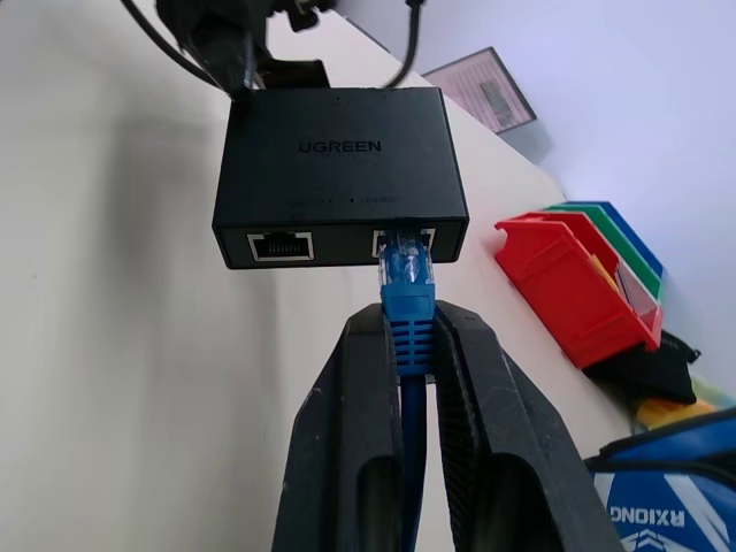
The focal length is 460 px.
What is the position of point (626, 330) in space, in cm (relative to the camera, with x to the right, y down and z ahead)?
(24.8, 5.1, 42.4)

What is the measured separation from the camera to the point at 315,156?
0.410 ft

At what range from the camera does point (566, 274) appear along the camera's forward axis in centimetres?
44.2

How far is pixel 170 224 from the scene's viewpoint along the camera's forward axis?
222 mm

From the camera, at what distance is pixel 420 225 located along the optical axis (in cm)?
11.2

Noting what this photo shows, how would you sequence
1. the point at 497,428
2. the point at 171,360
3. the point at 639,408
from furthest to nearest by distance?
the point at 639,408, the point at 171,360, the point at 497,428

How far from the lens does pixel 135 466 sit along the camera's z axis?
0.152 metres

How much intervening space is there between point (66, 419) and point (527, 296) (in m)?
0.423

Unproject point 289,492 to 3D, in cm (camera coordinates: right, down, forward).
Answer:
(-0.9, 2.8, 5.8)

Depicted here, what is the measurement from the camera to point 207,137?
11.07 inches

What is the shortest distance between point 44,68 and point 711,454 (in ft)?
1.479

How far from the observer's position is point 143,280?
0.195 meters

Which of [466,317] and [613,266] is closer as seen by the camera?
[466,317]

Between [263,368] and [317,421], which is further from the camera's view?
[263,368]

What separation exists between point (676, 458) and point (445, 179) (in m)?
0.292

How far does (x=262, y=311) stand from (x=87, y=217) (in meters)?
0.088

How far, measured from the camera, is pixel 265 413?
19.7 cm
